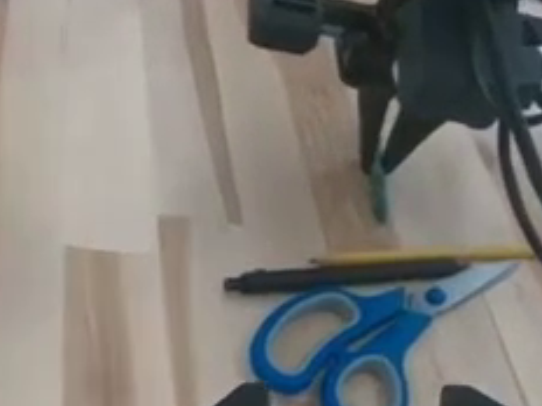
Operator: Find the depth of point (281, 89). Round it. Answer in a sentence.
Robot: The distance between the lens and point (281, 89) is 48 centimetres.
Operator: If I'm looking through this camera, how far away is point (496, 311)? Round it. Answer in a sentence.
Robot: The range from the camera to point (496, 311) is 40 centimetres.
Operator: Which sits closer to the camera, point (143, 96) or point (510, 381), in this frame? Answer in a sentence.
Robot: Point (143, 96) and point (510, 381) differ in depth, and the closer of them is point (510, 381).
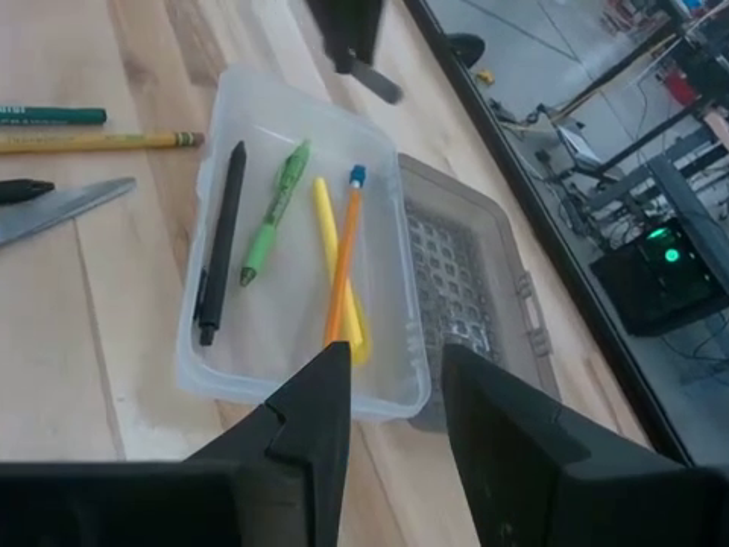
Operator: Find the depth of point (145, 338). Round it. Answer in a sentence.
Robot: The distance between the lens and point (145, 338) is 23 centimetres.
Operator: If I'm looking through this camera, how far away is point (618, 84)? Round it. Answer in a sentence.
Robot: The range from the camera to point (618, 84) is 320 centimetres.
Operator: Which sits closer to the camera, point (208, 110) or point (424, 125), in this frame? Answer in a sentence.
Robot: Point (208, 110) and point (424, 125) differ in depth, and the closer of them is point (208, 110).
